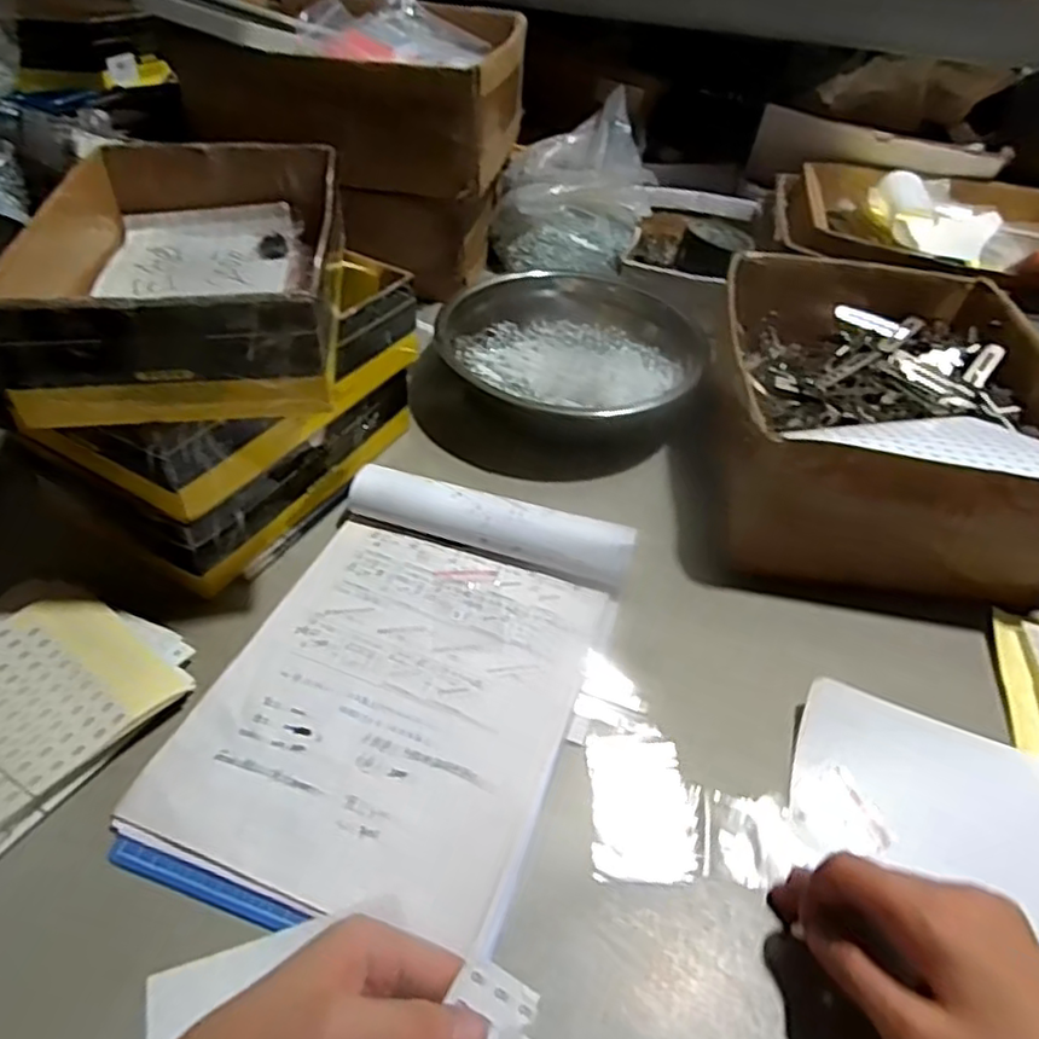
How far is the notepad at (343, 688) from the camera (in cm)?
47.7
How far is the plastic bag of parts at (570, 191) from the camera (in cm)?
89.4
